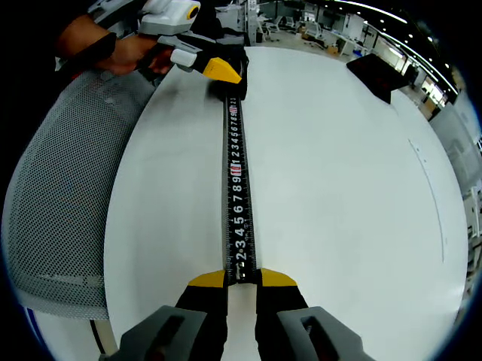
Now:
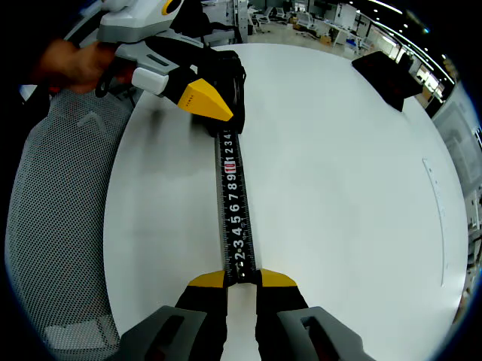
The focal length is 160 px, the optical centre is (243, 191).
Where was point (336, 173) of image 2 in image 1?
[318, 125]
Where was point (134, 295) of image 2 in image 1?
[131, 214]
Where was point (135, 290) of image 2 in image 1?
[134, 209]
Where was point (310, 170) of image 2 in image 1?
[295, 121]
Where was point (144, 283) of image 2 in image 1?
[145, 200]
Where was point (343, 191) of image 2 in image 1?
[324, 137]
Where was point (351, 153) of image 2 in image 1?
[332, 116]
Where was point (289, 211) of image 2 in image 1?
[277, 143]
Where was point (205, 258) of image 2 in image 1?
[206, 172]
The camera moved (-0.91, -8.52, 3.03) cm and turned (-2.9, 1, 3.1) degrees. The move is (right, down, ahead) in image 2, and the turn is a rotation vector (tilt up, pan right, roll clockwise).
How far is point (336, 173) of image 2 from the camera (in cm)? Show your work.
Same point in image 1: (318, 125)
Lens distortion: too large to triangulate
Depth ≈ 15.6 cm
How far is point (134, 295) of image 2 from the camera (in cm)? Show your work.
Same point in image 1: (131, 214)
Lens distortion: too large to triangulate
Depth ≈ 11.3 cm
